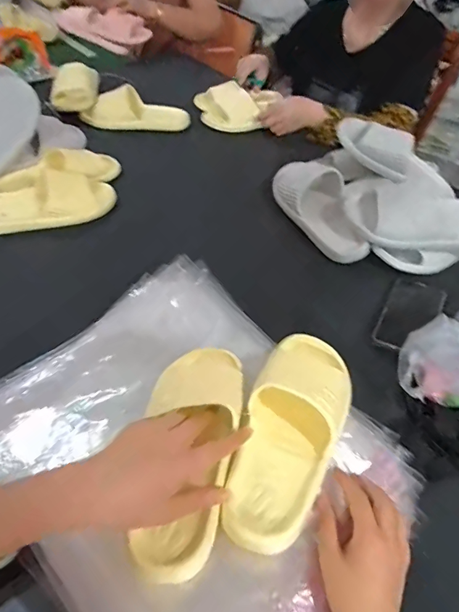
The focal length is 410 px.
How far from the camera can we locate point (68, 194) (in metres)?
0.776

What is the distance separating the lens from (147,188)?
3.527 ft

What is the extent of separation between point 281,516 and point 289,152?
899 millimetres

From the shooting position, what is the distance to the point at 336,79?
3.942ft

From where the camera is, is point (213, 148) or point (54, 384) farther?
point (213, 148)

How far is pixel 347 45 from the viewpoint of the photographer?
113.5cm

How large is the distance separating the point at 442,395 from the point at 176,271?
0.376 metres

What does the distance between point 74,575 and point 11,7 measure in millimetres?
2266

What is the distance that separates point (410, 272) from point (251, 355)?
1.181 ft

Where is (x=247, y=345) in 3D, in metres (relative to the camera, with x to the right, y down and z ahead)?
(0.023, 0.051, 0.536)

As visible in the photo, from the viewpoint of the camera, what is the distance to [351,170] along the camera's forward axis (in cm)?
86.2

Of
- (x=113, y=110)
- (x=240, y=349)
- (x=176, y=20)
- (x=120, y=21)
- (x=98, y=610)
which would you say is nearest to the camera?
(x=98, y=610)

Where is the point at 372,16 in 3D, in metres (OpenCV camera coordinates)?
(0.373, -0.755, 1.082)

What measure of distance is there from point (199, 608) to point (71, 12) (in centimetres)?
195.8

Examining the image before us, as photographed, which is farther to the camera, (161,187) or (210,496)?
(161,187)

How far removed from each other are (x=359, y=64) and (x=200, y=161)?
0.539 metres

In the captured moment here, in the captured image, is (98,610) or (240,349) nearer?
(98,610)

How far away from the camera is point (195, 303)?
0.547m

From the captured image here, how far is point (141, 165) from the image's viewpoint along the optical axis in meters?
1.049

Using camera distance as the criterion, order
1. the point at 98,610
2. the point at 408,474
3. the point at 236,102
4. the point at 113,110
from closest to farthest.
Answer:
the point at 98,610 < the point at 408,474 < the point at 113,110 < the point at 236,102

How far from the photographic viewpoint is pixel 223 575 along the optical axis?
37.6 cm

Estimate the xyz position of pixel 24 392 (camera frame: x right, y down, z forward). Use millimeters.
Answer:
(-232, 98, 470)

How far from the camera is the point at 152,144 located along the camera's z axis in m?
1.055
